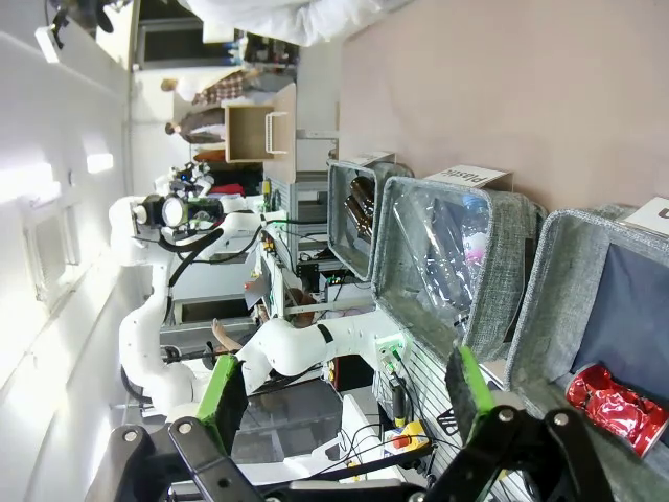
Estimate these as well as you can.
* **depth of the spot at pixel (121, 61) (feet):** 15.0
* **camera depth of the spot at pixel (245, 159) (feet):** 8.3
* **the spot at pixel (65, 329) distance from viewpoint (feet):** 7.9
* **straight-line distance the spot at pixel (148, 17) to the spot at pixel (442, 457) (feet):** 21.8
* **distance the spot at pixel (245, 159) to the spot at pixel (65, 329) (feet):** 6.4
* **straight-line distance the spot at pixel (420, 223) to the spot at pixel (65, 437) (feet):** 9.3
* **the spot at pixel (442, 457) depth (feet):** 2.9
